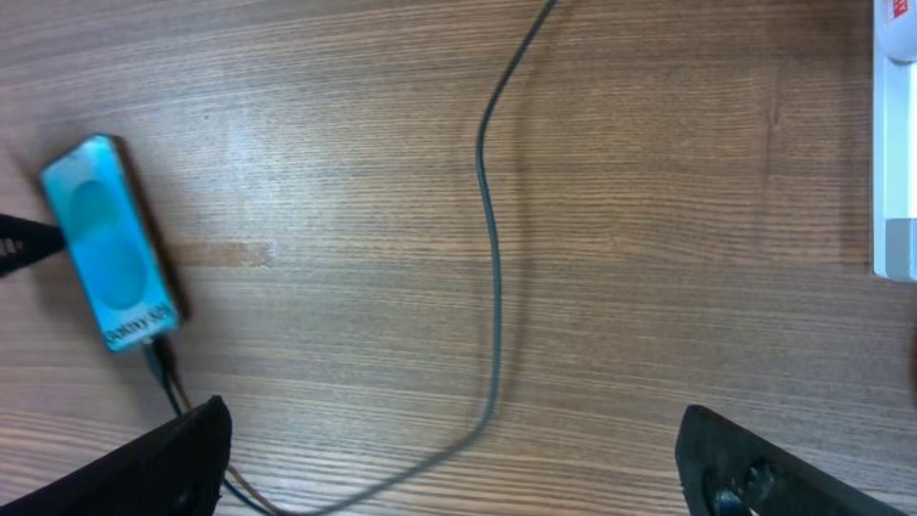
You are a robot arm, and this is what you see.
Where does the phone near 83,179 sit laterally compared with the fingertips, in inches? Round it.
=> Probably 10 in to the left.
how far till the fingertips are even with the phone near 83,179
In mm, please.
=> Approximately 246 mm.
